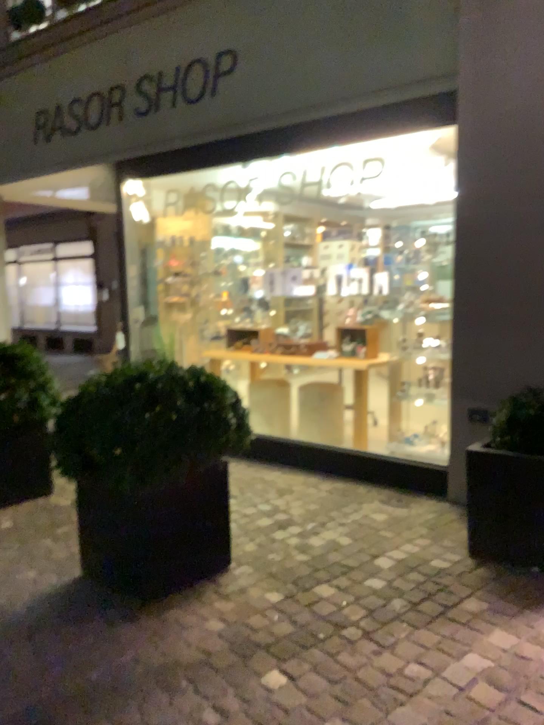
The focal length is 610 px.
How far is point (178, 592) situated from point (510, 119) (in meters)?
2.83

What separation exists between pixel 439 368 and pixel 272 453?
4.53ft

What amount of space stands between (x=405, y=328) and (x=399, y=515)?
183cm

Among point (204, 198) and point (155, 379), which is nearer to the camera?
point (155, 379)

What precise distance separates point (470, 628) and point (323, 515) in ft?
4.12

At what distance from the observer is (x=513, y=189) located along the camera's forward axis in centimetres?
319

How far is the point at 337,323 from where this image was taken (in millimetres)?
4945

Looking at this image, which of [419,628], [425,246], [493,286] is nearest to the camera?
[419,628]

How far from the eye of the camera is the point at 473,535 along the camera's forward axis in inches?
111

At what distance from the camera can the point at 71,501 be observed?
378cm

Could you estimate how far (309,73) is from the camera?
3.93 m

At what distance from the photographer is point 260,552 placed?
2.96 m

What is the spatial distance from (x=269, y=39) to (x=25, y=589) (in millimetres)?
3637

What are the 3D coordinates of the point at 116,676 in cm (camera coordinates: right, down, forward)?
(-51, 107, 202)

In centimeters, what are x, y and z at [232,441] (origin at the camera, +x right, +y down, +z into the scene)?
(-17, 38, 265)

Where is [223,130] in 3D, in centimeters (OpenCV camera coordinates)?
(-34, -163, 441)

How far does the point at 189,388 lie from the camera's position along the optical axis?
98.6 inches

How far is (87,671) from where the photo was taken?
2.06 meters

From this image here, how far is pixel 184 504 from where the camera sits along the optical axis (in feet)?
8.64

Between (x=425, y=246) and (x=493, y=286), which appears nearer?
(x=493, y=286)

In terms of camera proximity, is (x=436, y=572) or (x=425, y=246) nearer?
(x=436, y=572)

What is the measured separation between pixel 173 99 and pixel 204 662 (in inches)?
161

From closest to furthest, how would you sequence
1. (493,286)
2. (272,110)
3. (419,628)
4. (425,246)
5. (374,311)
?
(419,628)
(493,286)
(272,110)
(425,246)
(374,311)
